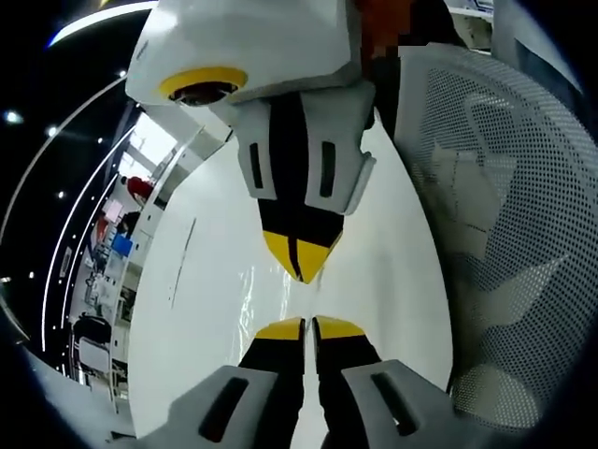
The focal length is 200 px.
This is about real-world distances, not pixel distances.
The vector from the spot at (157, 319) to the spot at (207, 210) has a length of 15.6 inches.
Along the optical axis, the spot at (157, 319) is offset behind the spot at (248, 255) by 4.3 inches.
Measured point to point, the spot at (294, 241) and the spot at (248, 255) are 9.0 inches apart.
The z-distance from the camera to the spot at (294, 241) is 5.0 inches.
